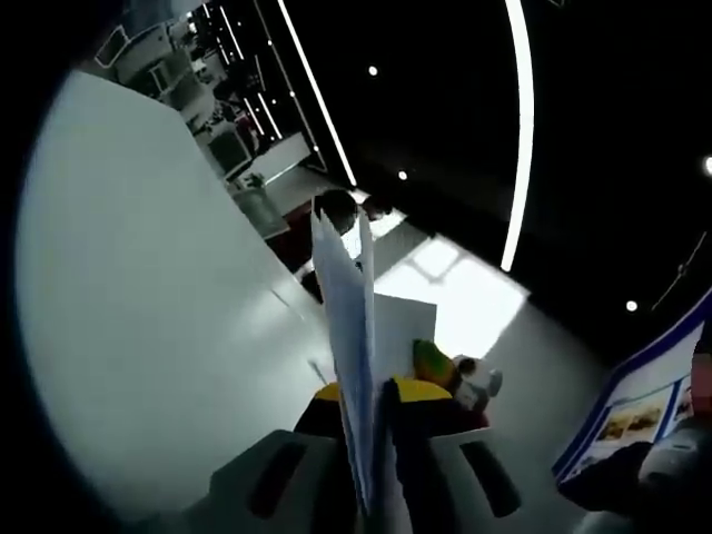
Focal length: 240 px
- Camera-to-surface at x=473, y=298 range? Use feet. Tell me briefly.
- The surface at x=473, y=298 sits about 9.2 feet away.
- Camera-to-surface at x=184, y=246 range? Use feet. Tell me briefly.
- The surface at x=184, y=246 sits about 0.6 feet away.
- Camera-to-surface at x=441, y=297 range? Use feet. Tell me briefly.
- The surface at x=441, y=297 sits about 9.5 feet away.
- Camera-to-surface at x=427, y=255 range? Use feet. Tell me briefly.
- The surface at x=427, y=255 sits about 11.3 feet away.
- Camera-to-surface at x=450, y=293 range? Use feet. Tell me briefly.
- The surface at x=450, y=293 sits about 9.6 feet away.
